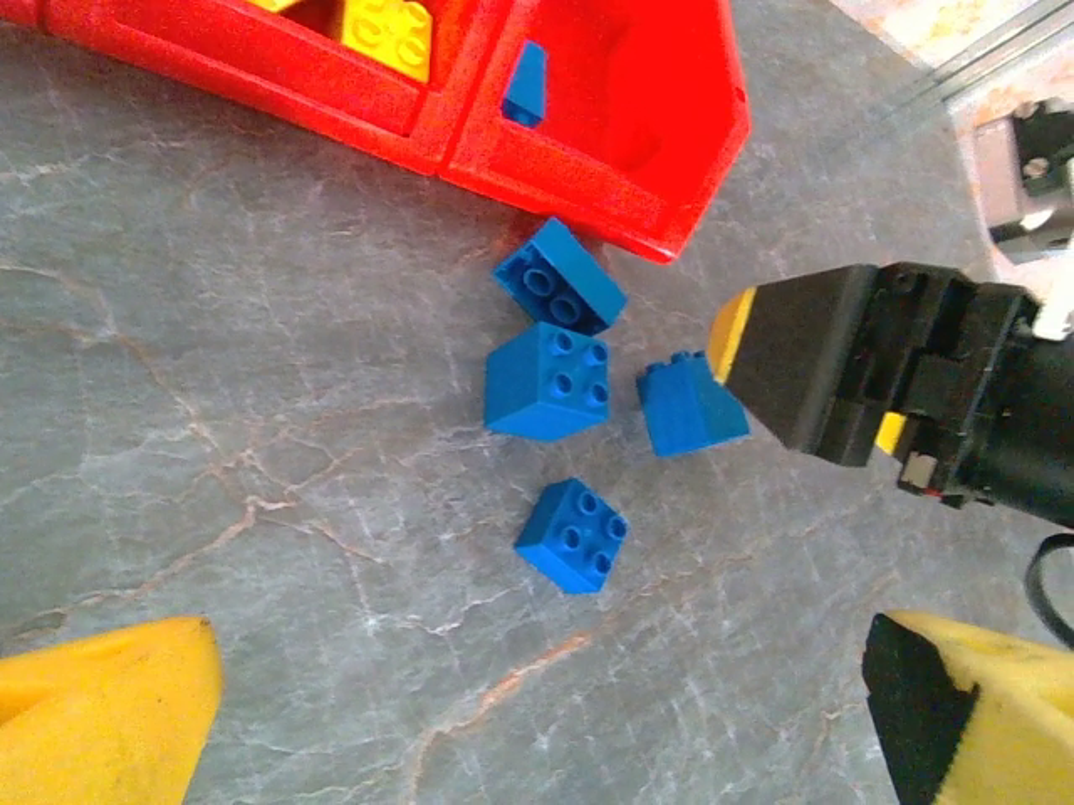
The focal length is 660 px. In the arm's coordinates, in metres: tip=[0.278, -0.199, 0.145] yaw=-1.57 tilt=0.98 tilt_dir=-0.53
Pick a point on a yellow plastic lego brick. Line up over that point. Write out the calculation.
Yellow plastic lego brick: pixel (390, 32)
Spot straight below the gripper: (273, 645)
Offset right in the image ≈ 0.003 m
Offset up in the image ≈ 0.201 m
Image right, in the arm's axes = (cos(yaw), sin(yaw)) = (cos(-1.57), sin(-1.57)) = (0.001, -1.000)
Image up, in the arm's axes = (-sin(yaw), cos(yaw)) = (1.000, 0.001)
Move = offset right × image right + offset up × image up = 0.003 × (0.001, -1.000) + 0.201 × (1.000, 0.001) = (0.201, -0.003) m
Goal = tip + move = (0.278, -0.199) + (0.201, -0.003) = (0.479, -0.202) m
Distance to move = √(0.201² + (-0.003)²) = 0.201 m
Lined up to begin with (within 0.02 m)? 0.201 ≥ 0.02, so no
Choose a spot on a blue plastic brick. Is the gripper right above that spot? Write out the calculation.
Blue plastic brick: pixel (573, 537)
Spot straight below the gripper: (273, 645)
Offset right in the image ≈ 0.097 m
Offset up in the image ≈ 0.037 m
Image right, in the arm's axes = (cos(yaw), sin(yaw)) = (cos(-1.57), sin(-1.57)) = (0.001, -1.000)
Image up, in the arm's axes = (-sin(yaw), cos(yaw)) = (1.000, 0.001)
Move = offset right × image right + offset up × image up = 0.097 × (0.001, -1.000) + 0.037 × (1.000, 0.001) = (0.037, -0.097) m
Goal = tip + move = (0.278, -0.199) + (0.037, -0.097) = (0.315, -0.296) m
Distance to move = √(0.037² + (-0.097)²) = 0.104 m
Lined up (within 0.02 m)? 0.104 ≥ 0.02, so no
